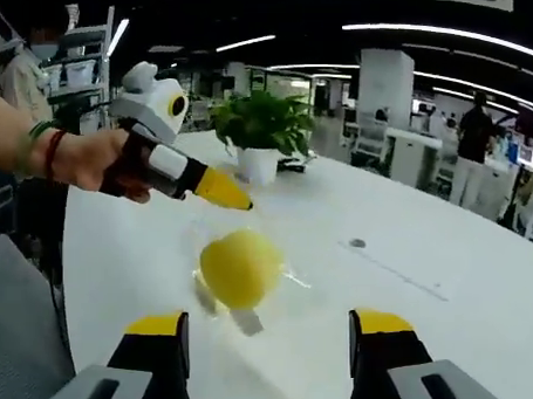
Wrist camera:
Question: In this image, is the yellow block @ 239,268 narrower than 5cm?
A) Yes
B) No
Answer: B

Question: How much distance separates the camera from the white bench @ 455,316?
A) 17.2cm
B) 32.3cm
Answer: B

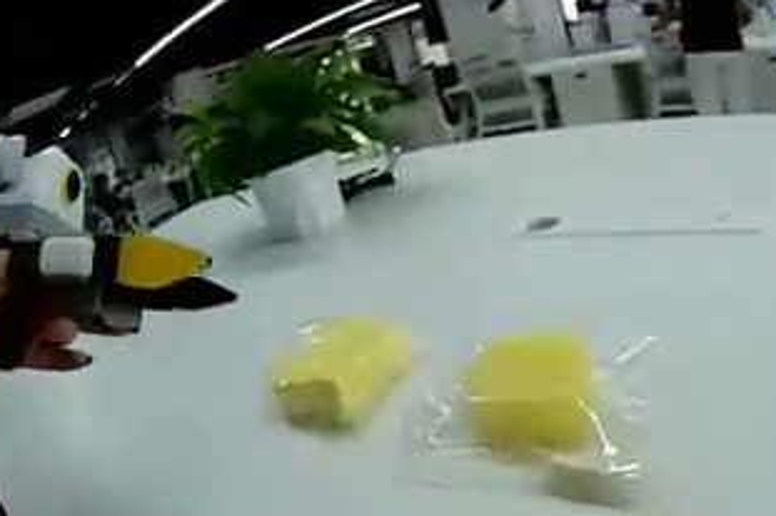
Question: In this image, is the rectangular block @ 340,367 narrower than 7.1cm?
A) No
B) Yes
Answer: A

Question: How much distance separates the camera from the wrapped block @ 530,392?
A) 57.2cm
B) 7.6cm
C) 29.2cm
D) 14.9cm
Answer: C

